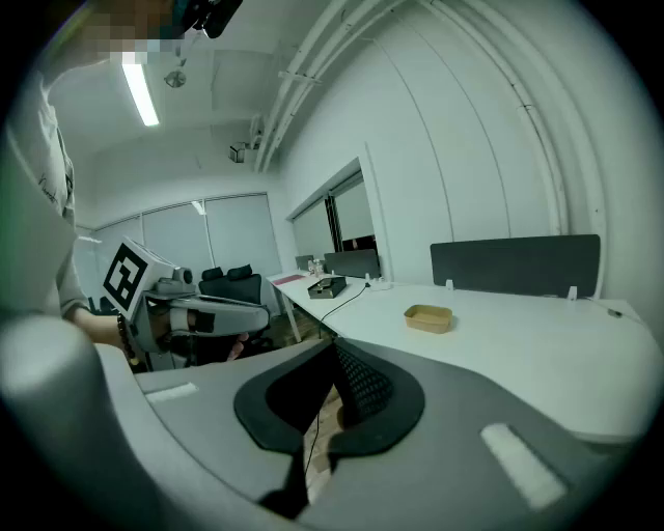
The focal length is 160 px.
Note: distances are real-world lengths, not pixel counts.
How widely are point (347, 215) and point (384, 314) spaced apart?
4.298 ft

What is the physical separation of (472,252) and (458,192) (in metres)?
0.34

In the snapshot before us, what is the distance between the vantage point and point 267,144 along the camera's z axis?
1.98 m

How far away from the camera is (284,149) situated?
2369 millimetres

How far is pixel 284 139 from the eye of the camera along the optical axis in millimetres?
2273

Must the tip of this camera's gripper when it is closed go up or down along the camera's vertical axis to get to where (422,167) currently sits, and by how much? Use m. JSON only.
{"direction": "up", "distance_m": 0.630}

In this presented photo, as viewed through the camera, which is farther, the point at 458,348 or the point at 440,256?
the point at 440,256

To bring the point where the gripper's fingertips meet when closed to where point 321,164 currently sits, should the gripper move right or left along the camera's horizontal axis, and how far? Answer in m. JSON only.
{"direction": "left", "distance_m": 0.120}

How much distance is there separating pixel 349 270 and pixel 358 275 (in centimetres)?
12.8

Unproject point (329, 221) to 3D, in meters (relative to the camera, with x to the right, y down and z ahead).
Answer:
(-0.039, -0.541, 1.963)

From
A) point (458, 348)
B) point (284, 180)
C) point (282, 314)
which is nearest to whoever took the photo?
point (458, 348)

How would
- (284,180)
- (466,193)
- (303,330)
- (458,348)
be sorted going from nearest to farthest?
(458,348) → (466,193) → (303,330) → (284,180)

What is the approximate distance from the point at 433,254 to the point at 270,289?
8.850 ft

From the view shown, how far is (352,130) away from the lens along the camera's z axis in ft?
3.64

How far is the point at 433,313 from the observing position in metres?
0.54

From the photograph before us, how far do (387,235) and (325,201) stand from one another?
112.3 centimetres

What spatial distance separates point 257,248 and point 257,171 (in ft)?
4.97

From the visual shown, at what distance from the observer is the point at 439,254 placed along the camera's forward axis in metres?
0.73

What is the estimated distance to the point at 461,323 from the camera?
454 mm

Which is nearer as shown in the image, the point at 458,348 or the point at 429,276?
the point at 458,348

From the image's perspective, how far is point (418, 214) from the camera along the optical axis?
0.89 metres

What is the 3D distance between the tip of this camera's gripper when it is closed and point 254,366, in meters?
0.06

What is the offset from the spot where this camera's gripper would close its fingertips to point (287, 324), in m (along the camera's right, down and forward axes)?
(-0.728, 0.948, 2.332)

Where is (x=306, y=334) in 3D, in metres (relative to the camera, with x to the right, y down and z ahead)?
(-0.355, 0.976, 2.029)

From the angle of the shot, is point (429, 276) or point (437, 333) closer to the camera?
point (437, 333)

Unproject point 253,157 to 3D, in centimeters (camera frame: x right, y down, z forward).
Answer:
(-147.6, -200.0, 242.1)

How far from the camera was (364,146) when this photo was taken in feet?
3.44
